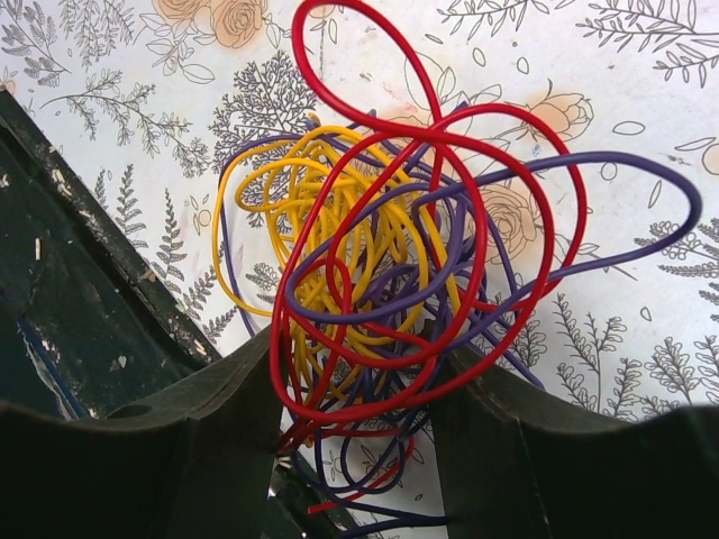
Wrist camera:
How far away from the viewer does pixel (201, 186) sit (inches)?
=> About 7.8 in from the camera.
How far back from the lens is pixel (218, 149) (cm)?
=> Estimated at 19.6 cm.
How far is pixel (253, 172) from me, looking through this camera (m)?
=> It's about 0.174 m away.
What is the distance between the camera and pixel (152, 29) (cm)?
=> About 21.6 cm from the camera.
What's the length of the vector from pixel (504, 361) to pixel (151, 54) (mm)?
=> My estimate is 215 mm.
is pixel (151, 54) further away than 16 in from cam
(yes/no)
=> No.
